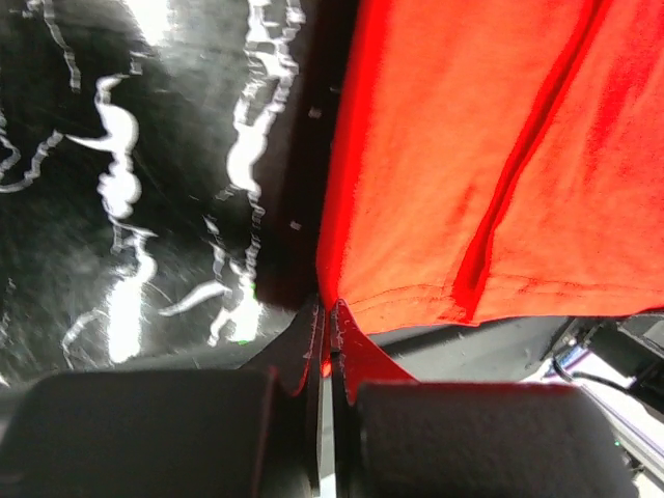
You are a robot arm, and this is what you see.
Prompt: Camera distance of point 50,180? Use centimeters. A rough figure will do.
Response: approximately 9 centimeters

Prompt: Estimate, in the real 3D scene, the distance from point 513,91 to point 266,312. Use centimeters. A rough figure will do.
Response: approximately 13 centimeters

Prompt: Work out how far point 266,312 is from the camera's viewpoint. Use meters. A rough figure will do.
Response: approximately 0.16 meters

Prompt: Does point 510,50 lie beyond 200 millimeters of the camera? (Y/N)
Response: N

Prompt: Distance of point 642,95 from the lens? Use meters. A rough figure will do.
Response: approximately 0.18 meters

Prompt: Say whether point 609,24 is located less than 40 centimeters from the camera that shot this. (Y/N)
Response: Y

